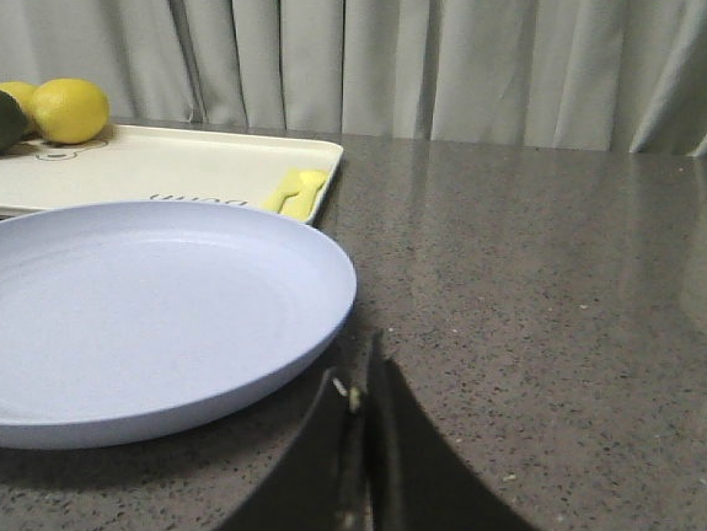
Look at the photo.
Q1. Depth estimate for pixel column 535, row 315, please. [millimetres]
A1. 348

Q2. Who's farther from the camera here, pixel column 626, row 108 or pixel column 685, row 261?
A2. pixel column 626, row 108

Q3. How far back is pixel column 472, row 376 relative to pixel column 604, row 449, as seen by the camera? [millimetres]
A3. 41

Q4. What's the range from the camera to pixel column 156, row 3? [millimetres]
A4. 696

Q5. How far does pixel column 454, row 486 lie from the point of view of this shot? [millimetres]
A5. 75

